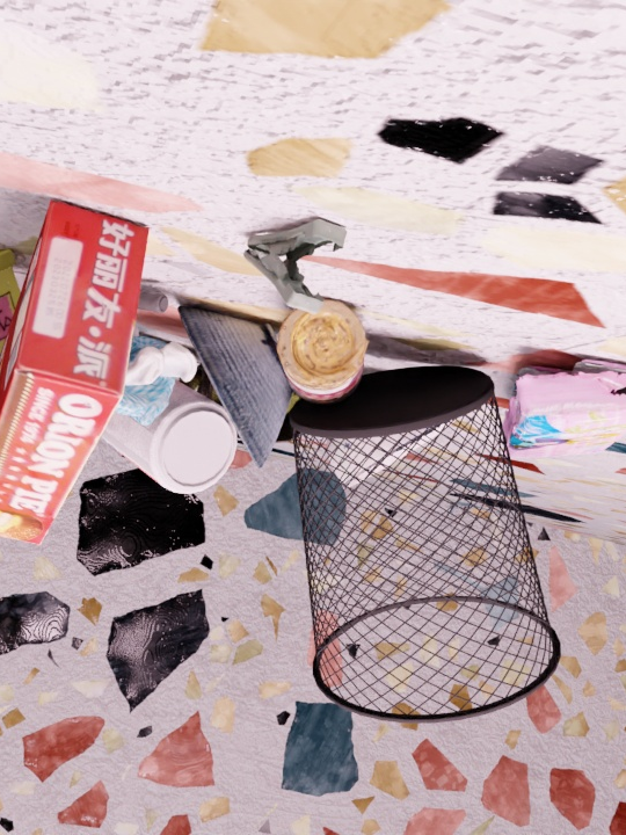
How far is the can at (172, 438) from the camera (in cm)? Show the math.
Endpoints: (116, 414), (210, 488)
Real size ≈ 10.0 cm
Apparent size = √((210 - 116)² + (488 - 414)²) = 120 px
Focal length ≈ 1060 px
Distance from the camera = focal length × real size / apparent size = 1060 × 10.0 / 120 = 88.3 cm
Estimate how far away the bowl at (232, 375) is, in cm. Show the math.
Endpoints: (181, 305), (261, 467)
Real size ≈ 13.5 cm
Apparent size = √((261 - 181)² + (467 - 305)²) = 181 px
Distance from the camera = focal length × real size / apparent size = 1060 × 13.5 / 181 = 79.1 cm
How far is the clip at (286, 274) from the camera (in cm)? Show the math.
Endpoints: (320, 217), (287, 306)
Real size ≈ 4.7 cm
Apparent size = √((320 - 287)² + (306 - 217)²) = 95 px
Distance from the camera = focal length × real size / apparent size = 1060 × 4.7 / 95 = 52.4 cm
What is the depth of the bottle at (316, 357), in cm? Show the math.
Endpoints: (323, 299), (323, 403)
Real size ≈ 6.9 cm
Apparent size = 403 - 299 = 104 px
Distance from the camera = focal length × real size / apparent size = 1060 × 6.9 / 104 = 70.3 cm
